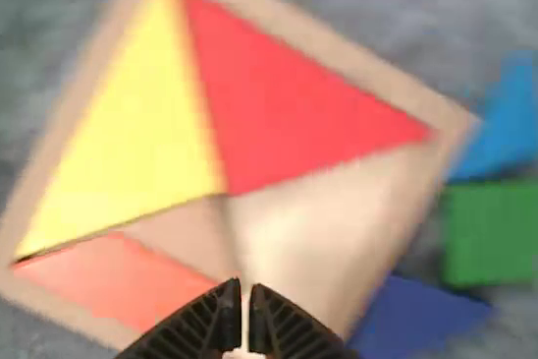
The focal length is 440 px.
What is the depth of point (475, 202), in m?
0.153
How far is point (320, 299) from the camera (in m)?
0.159
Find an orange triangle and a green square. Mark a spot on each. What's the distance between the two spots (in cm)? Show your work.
Orange triangle: pixel (109, 276), depth ≈ 14.7 cm
Green square: pixel (496, 234), depth ≈ 15.4 cm
Gap across the image ≈ 13.2 cm
Depth gap = 15.4 - 14.7 = 0.7 cm
Straight-line distance = sqrt(gap across the image^2 + depth gap^2) = sqrt(13.2^2 + 0.7^2) = 13.2 cm
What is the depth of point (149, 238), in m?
0.145
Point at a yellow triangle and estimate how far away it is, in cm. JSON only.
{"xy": [129, 154], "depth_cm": 14.1}
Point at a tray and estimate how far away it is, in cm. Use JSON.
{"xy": [314, 224], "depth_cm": 15.6}
